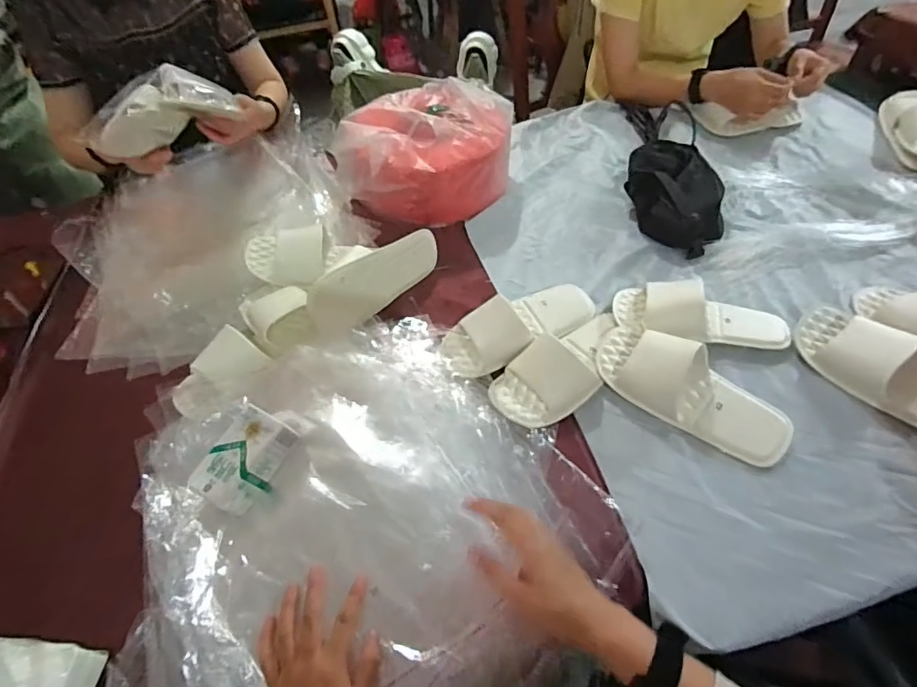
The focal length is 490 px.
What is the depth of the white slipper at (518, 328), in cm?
67.6
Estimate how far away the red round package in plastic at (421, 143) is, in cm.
88.8
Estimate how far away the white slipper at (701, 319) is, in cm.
66.5
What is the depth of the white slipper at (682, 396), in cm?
59.7
